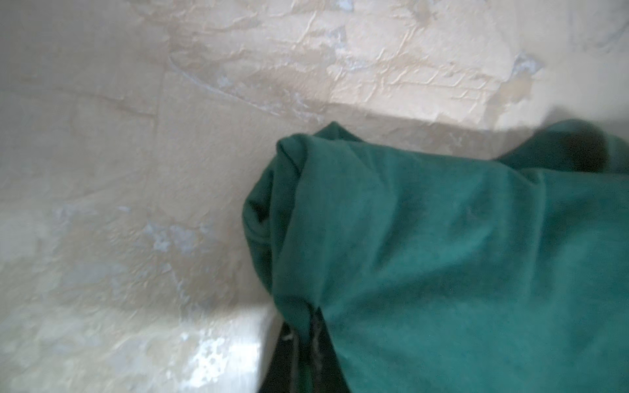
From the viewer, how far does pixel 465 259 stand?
0.111 m

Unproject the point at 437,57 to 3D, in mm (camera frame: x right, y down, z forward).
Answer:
(72, -67, 118)

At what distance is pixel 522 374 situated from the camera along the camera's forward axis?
117mm

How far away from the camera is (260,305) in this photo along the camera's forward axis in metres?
0.107

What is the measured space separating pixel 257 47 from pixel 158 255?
9.8cm

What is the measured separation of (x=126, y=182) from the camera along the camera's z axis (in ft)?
0.307

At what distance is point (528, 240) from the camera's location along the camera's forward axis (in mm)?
117

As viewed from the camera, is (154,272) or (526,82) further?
(526,82)

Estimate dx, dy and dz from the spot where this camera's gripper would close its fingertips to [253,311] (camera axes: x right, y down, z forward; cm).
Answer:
(-2.3, 0.4, 1.3)

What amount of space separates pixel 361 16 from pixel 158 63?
0.097 meters

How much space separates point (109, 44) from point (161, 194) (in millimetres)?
60

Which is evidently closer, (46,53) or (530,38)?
(46,53)

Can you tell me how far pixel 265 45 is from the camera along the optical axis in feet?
0.332

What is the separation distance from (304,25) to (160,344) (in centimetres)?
15.3

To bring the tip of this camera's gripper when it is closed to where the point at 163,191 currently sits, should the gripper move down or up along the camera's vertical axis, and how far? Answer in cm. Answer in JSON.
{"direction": "up", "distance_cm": 5.1}

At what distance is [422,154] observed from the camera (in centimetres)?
11.6

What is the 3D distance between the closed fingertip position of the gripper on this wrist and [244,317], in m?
0.031

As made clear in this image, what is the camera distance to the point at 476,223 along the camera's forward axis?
0.115m

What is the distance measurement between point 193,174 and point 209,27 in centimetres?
6.1

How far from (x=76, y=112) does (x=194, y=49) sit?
0.053m

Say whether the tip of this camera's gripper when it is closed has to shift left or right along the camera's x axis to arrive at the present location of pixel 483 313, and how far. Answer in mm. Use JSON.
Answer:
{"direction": "right", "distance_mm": 90}

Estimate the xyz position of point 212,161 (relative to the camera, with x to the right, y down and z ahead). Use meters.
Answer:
(-0.041, -0.012, 0.100)

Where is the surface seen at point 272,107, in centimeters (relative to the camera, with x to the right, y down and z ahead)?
(-1.4, -3.6, 10.3)

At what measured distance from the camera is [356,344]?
0.109 metres

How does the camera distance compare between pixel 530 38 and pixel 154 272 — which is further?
pixel 530 38
